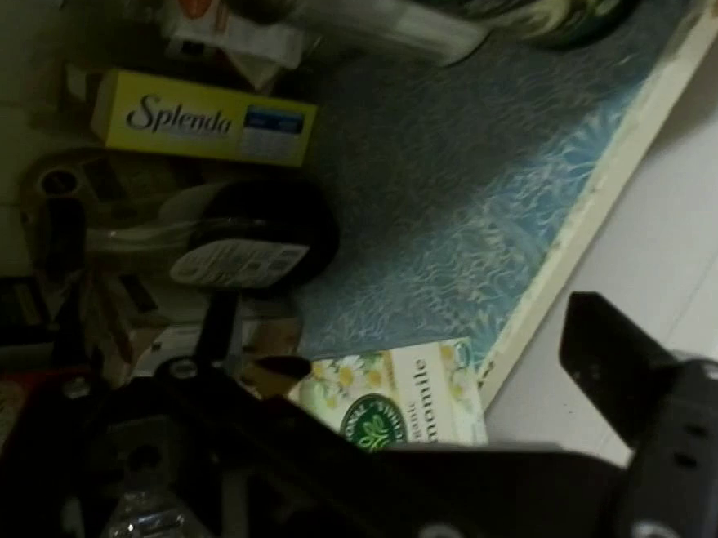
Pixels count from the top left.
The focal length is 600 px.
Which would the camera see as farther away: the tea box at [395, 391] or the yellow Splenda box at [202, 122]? Looks like the yellow Splenda box.
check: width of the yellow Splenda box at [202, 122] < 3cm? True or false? false
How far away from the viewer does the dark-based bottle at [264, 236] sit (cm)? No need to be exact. I'd say 37cm.
